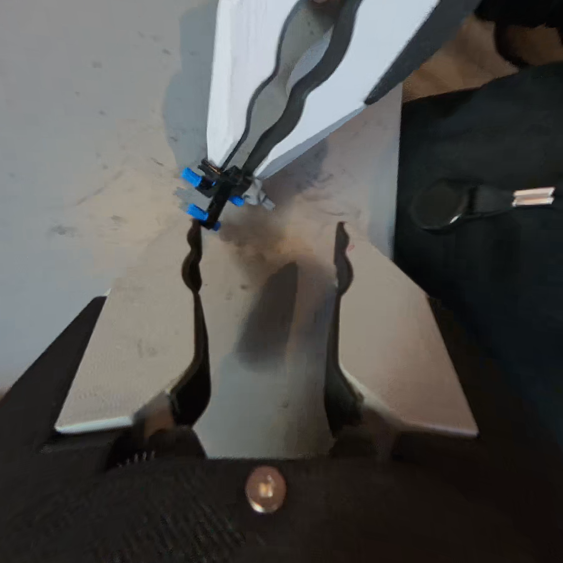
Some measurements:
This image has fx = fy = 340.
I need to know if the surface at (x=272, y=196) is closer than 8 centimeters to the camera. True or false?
False

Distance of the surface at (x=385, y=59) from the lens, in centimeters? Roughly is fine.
12 centimeters

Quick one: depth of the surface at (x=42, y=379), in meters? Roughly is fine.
0.07 meters

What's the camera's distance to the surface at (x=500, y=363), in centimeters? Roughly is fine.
18 centimeters

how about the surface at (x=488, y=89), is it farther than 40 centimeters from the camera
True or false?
False

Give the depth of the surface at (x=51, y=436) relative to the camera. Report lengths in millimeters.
61 millimeters

